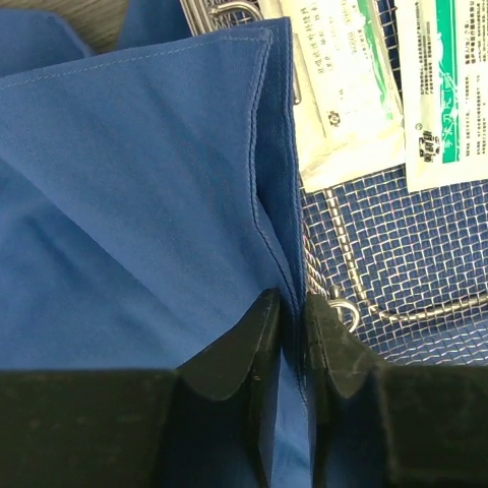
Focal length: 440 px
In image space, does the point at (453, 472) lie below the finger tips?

yes

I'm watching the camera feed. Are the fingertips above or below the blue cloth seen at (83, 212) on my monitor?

below

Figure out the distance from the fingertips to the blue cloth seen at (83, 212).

about 0.085 meters

